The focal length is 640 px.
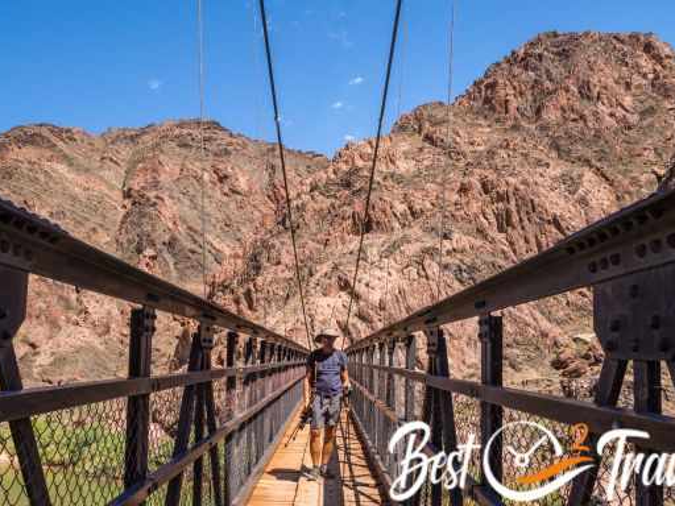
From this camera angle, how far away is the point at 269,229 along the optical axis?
48.8 meters

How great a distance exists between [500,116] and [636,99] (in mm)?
13477

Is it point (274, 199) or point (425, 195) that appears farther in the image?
point (274, 199)

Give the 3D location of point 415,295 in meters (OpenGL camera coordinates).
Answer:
(4.13, -2.26, -33.92)

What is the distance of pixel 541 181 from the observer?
140ft

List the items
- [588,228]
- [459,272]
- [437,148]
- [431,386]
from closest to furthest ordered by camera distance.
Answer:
[588,228], [431,386], [459,272], [437,148]

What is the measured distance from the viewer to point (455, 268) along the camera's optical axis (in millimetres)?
36678

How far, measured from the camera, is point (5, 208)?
58.3 inches

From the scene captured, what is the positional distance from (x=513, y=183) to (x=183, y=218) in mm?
44690

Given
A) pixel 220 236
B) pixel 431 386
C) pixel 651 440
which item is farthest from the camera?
pixel 220 236

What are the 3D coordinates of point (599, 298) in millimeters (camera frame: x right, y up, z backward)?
(670, -117, -1658)

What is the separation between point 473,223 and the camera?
4087 cm

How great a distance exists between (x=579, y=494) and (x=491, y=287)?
1.03 m

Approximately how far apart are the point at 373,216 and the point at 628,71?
120ft

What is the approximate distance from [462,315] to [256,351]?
12.1 ft

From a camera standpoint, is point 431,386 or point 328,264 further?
point 328,264

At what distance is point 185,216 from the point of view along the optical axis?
248ft

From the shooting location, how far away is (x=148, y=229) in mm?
71288

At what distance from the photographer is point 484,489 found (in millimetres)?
2506

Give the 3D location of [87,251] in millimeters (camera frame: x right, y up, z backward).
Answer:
(-748, 6, -1912)

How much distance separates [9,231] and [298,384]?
14209mm

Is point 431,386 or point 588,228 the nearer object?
point 588,228

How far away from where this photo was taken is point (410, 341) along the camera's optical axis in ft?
16.5
